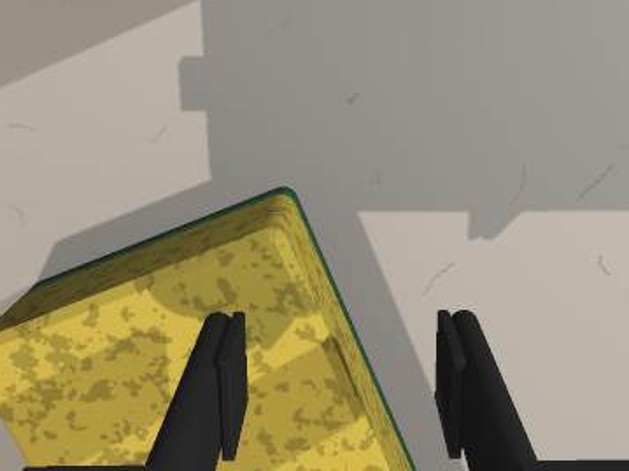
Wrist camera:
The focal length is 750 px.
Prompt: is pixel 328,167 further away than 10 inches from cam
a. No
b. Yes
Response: a

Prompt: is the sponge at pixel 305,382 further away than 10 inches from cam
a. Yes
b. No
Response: b

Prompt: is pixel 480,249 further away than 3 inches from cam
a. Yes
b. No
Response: a

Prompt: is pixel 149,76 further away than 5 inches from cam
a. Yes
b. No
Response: a

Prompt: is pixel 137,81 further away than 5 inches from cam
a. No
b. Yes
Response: b

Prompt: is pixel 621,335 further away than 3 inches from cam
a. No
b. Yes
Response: b

